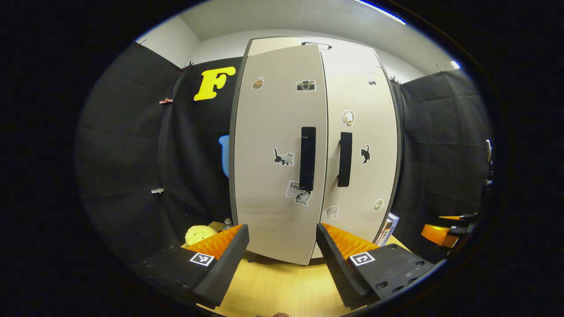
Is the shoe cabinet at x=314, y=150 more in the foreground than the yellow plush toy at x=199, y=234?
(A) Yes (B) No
(A) Yes
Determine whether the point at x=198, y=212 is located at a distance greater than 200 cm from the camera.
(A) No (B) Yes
(A) No
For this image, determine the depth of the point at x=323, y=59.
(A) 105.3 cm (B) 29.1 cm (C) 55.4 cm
(B) 29.1 cm
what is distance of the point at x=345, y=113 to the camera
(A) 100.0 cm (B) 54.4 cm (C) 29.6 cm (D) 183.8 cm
(C) 29.6 cm
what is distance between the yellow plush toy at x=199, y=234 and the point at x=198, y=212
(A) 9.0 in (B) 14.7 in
(B) 14.7 in
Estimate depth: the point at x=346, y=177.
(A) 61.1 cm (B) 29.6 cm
(B) 29.6 cm
